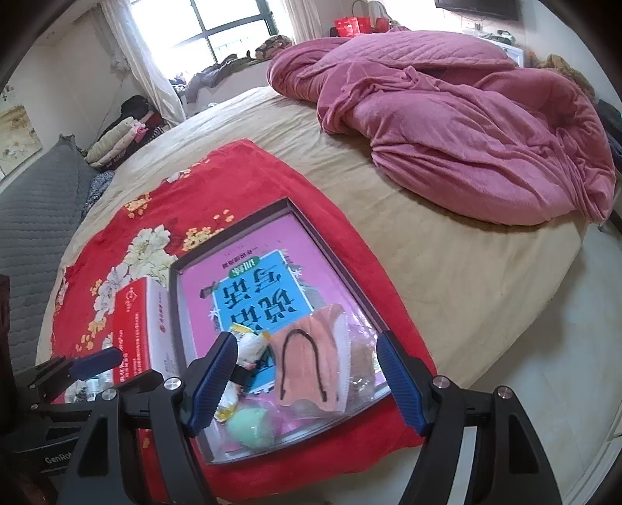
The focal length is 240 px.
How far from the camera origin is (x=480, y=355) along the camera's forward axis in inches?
8.42

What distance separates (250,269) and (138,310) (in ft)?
0.543

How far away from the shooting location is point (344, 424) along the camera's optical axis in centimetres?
19.5

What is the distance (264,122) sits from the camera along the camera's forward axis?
2.410 feet

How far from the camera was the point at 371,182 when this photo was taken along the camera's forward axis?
0.384 metres

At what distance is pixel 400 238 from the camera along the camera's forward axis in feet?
0.999

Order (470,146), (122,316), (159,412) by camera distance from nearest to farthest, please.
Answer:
(159,412) → (122,316) → (470,146)

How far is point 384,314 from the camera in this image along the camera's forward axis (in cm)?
24.5

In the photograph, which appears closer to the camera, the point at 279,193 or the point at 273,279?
the point at 273,279

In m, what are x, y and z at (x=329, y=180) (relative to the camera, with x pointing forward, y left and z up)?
(0.419, -0.038, 0.168)

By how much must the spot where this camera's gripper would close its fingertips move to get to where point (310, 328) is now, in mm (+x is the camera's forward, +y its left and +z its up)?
(76, 0, -13)

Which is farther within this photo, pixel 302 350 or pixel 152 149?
pixel 152 149

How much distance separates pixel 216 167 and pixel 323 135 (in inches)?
11.74

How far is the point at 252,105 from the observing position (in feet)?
3.208

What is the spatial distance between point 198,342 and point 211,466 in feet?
0.536

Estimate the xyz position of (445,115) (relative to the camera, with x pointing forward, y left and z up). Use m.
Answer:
(0.260, -0.208, 0.237)

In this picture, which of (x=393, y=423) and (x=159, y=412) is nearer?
(x=159, y=412)

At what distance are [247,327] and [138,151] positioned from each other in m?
1.802

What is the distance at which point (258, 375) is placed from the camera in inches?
9.55

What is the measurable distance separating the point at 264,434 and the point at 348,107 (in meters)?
0.537

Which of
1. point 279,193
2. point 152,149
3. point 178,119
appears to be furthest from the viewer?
point 178,119

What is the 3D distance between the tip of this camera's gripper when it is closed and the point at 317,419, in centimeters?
12.1

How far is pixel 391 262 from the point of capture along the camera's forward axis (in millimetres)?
288

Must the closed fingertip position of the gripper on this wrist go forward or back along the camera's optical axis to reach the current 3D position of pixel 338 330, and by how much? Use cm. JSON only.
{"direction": "forward", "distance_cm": 5.4}

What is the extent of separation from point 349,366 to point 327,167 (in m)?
0.401

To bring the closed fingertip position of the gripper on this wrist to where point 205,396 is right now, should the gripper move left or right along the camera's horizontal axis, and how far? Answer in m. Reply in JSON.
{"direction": "left", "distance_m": 0.041}

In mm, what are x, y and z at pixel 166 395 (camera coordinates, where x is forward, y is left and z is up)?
(68, 52, -45)
